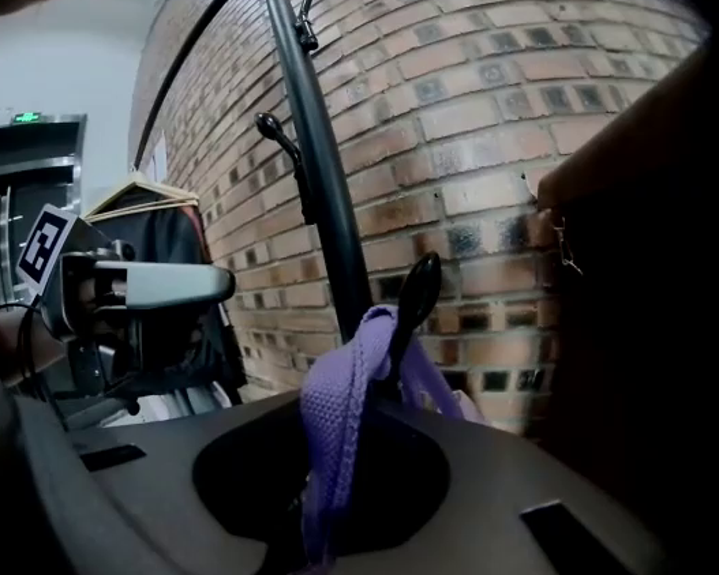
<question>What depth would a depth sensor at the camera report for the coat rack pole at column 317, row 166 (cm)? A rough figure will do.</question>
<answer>11 centimeters.</answer>
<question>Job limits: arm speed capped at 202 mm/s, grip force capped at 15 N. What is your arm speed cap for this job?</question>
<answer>202 mm/s</answer>
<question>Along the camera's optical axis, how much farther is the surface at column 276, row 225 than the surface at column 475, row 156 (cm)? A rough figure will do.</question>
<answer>19 centimeters.</answer>
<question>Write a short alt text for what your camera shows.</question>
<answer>A purple woven strap hangs from a dark coat stand in front of a brick wall, with clothes on a hanger to the left.</answer>
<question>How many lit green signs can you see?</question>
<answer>There is one lit green sign.</answer>
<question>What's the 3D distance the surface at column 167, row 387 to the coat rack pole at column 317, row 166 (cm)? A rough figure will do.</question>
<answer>83 centimeters.</answer>
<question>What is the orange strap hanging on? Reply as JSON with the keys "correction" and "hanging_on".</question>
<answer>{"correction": "the strap is purple, not orange", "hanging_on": "a black hook on the dark pole"}</answer>
